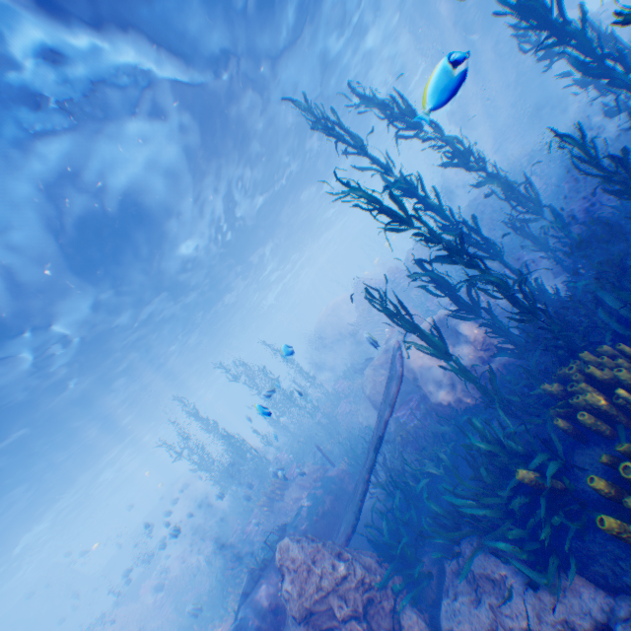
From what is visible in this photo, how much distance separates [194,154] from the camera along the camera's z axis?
1259cm

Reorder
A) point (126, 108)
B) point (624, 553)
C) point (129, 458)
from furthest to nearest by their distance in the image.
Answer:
point (129, 458) → point (126, 108) → point (624, 553)

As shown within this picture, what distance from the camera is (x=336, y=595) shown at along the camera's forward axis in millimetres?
5801

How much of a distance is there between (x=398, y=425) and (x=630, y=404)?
7.09 metres

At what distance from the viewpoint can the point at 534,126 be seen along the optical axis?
2045 centimetres

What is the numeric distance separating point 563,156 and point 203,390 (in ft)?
171

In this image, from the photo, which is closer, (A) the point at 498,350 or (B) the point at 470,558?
(B) the point at 470,558

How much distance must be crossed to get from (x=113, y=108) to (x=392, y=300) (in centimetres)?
1702

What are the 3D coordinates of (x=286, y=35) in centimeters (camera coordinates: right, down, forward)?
(-113, -1093, 1230)

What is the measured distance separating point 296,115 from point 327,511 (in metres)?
18.4

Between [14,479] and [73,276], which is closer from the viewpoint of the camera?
[73,276]

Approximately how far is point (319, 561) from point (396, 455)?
490 centimetres

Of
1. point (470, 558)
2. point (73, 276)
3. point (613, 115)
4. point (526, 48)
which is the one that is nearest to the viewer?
point (470, 558)

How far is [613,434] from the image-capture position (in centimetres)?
413

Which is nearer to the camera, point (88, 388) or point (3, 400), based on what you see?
point (3, 400)

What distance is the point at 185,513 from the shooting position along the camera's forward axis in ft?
116

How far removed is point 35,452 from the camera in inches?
726

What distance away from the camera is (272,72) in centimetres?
1311

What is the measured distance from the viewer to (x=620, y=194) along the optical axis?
16.4ft

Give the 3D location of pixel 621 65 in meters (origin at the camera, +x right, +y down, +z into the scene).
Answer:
(4.93, -4.03, 5.09)

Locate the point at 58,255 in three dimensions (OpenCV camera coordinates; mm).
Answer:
(-8567, -1990, 10523)

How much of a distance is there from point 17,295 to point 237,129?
1033 cm

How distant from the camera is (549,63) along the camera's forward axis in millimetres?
7891
